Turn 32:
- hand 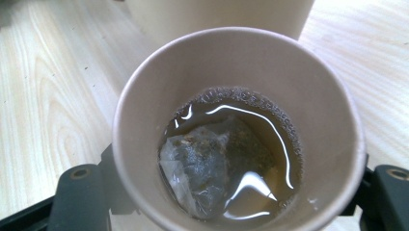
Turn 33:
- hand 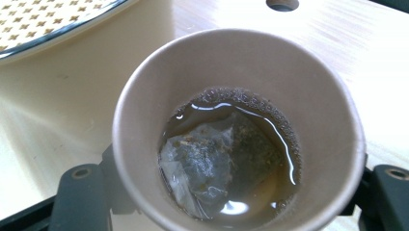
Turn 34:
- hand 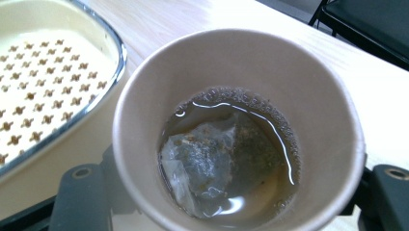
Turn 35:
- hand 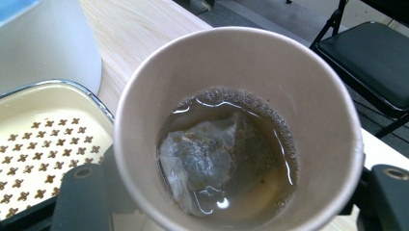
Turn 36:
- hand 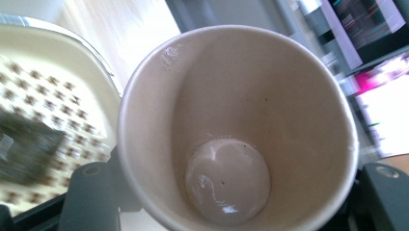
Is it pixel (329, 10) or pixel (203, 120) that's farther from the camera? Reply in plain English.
Of pixel (329, 10) and pixel (203, 120), the camera is farther from pixel (329, 10).
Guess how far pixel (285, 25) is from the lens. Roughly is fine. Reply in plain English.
The camera is separated from pixel (285, 25) by 1526 millimeters.
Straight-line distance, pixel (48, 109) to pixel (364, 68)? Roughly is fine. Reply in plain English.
The Euclidean distance from pixel (48, 109) to pixel (364, 68) measures 2009 millimeters.
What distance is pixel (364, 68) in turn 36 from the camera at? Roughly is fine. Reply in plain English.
The photo places pixel (364, 68) in turn 36 at a depth of 1601 millimeters.
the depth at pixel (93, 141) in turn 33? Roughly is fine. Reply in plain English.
Measured from the camera, pixel (93, 141) in turn 33 is 173 millimeters away.
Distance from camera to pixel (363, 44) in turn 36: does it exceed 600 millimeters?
yes
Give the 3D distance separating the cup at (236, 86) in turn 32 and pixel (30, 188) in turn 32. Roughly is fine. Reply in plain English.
Measured in 3D, the distance from the cup at (236, 86) in turn 32 to pixel (30, 188) in turn 32 is 176 millimeters.
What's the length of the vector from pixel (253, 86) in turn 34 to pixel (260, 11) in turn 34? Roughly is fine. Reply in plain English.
The distance of pixel (253, 86) in turn 34 from pixel (260, 11) in turn 34 is about 295 millimeters.
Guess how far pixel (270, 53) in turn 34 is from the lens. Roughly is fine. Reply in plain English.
Along the camera's viewing axis, pixel (270, 53) in turn 34 is 96 millimeters out.
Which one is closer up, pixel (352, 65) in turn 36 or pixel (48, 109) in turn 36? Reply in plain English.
Comparing pixel (352, 65) in turn 36 with pixel (48, 109) in turn 36, the nearer to the camera is pixel (48, 109) in turn 36.
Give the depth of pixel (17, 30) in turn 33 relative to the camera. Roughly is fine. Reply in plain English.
Seen from the camera, pixel (17, 30) in turn 33 lies at a depth of 140 millimeters.
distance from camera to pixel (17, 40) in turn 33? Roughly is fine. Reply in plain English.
The scene depth at pixel (17, 40) in turn 33 is 135 millimeters.
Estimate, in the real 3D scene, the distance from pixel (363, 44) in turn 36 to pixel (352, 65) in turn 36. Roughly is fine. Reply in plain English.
As the crow flies, pixel (363, 44) in turn 36 to pixel (352, 65) in turn 36 is 172 millimeters.
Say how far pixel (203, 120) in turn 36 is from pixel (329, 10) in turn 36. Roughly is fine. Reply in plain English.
The estimated distance from pixel (329, 10) in turn 36 to pixel (203, 120) in turn 36 is 2023 millimeters.
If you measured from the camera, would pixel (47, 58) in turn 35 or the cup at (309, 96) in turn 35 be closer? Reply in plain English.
Of pixel (47, 58) in turn 35 and the cup at (309, 96) in turn 35, the shallower in depth is the cup at (309, 96) in turn 35.
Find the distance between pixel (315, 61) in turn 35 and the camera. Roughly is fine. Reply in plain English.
Along the camera's viewing axis, pixel (315, 61) in turn 35 is 82 millimeters out.
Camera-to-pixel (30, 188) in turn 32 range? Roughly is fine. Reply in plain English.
The scene depth at pixel (30, 188) in turn 32 is 163 millimeters.
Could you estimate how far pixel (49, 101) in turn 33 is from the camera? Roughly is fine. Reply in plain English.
Pixel (49, 101) in turn 33 sits 118 millimeters from the camera.
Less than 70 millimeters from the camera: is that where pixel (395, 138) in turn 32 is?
no
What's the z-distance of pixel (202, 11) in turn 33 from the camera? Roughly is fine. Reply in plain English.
From the lens, pixel (202, 11) in turn 33 is about 318 millimeters away.
